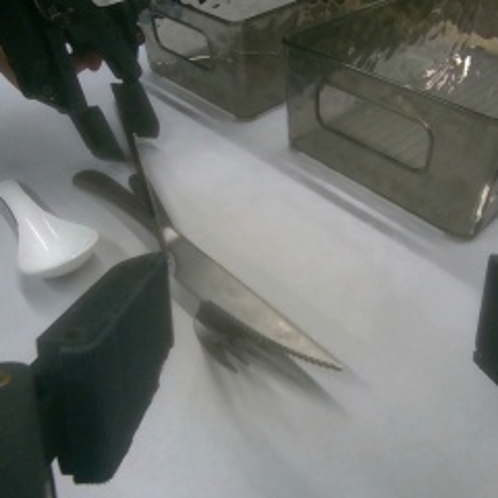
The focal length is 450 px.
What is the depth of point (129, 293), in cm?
7.9
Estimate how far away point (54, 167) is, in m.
0.32
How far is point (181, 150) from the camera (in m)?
0.33
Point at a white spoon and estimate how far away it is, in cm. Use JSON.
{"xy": [57, 243], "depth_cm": 24.9}
